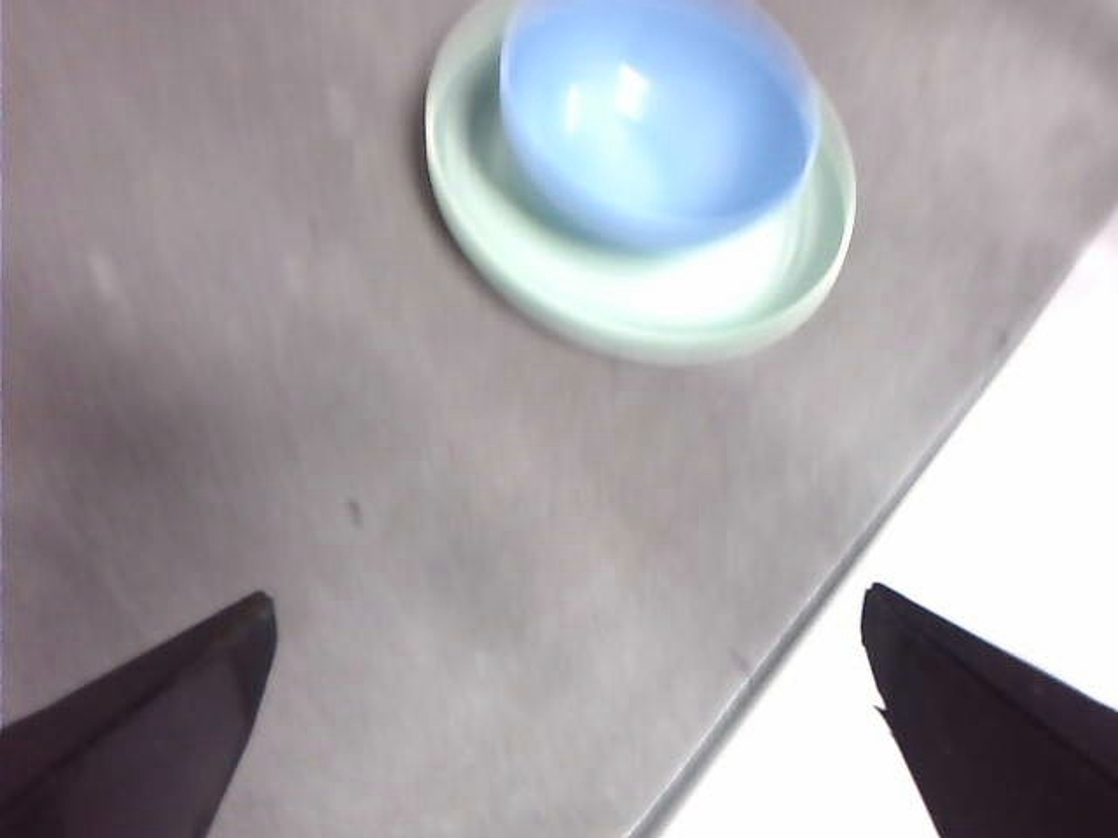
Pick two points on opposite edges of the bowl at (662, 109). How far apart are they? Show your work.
Actual size ≈ 13.2 cm
Edge pixels: (503, 124), (818, 124)
Apparent size = 818 - 503 = 315 px
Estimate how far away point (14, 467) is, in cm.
27.3
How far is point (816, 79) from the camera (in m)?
0.431
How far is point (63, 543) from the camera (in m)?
0.268
